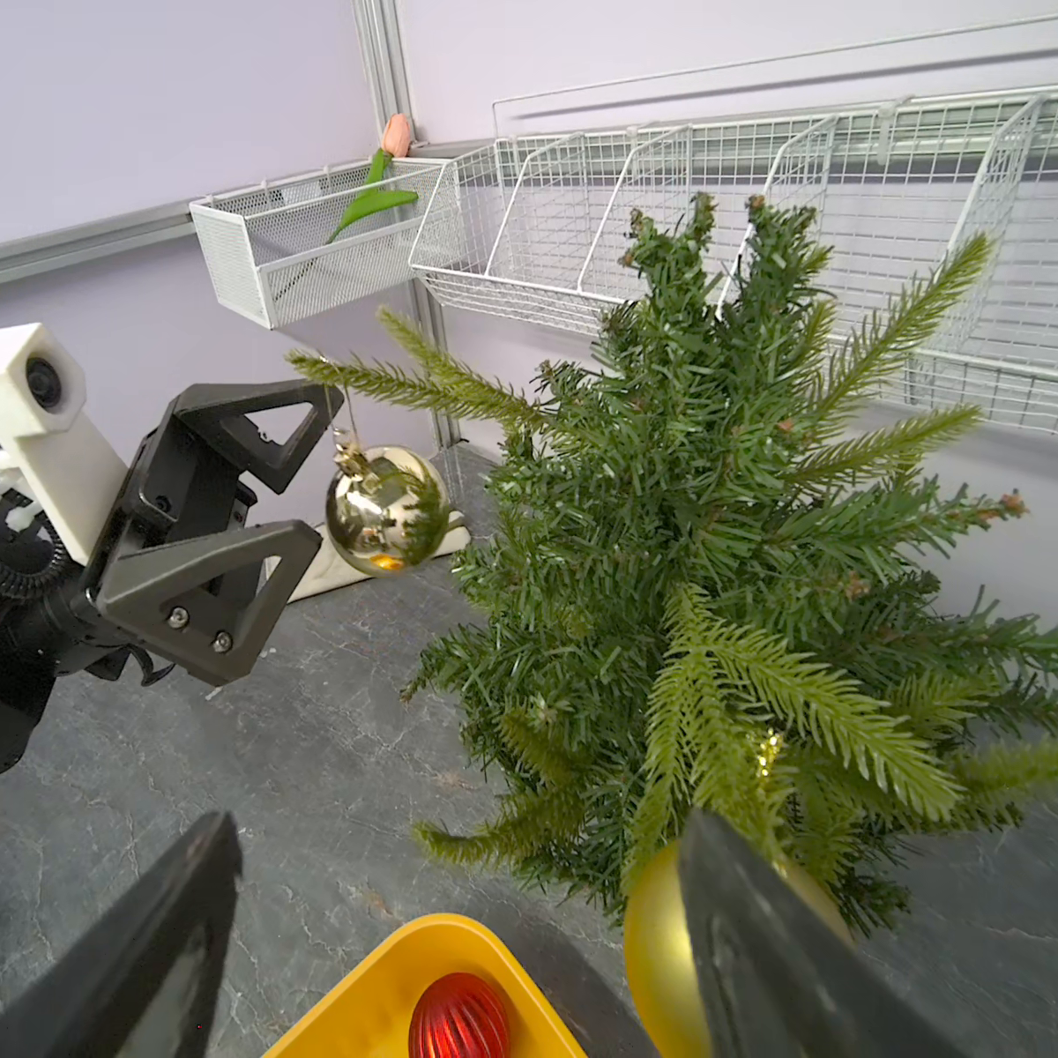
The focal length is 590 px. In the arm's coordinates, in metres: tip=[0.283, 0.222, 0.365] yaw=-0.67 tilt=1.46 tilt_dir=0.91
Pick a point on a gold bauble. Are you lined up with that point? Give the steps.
Gold bauble: at (405, 534)
Spot straight below the gripper: below the image
Error right in the image: about -0.025 m
Error up in the image: about 0.132 m
Image right, in the arm's axes = (cos(yaw), sin(yaw)) = (cos(-0.67), sin(-0.67)) = (0.784, -0.621)
Image up, in the arm's axes = (-sin(yaw), cos(yaw)) = (0.621, 0.784)
Move = error right * image right + error up * image up = -0.025 * (0.784, -0.621) + 0.132 * (0.621, 0.784) = (0.062, 0.119) m
Target = tip + move = (0.283, 0.222) + (0.062, 0.119) = (0.345, 0.341) m
Distance to move = sqrt(0.062^2 + 0.119^2) = 0.134 m
Lined up (within 0.02 m)? 0.134 >= 0.02, so no
